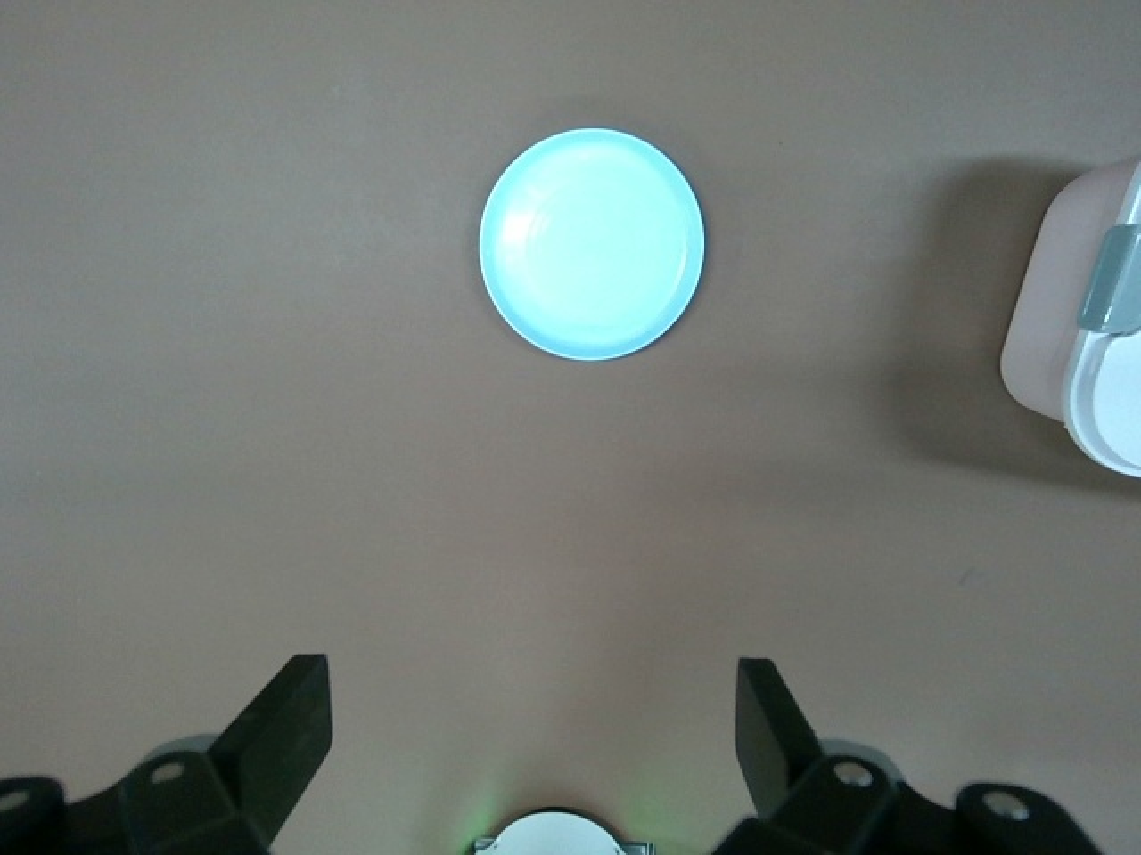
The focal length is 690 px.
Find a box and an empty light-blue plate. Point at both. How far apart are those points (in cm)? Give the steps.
Box: pixel (1091, 321), depth ≈ 43.4 cm
Empty light-blue plate: pixel (592, 244), depth ≈ 57.8 cm
Offset across the image ≈ 32.5 cm
Depth offset = 57.8 - 43.4 = 14.4 cm
Total distance = √(offset across the image² + depth offset²) = √(32.5² + 14.4²) = 35.5 cm
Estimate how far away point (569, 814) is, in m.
0.705
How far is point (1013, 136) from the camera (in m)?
0.548
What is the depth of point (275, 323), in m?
0.615
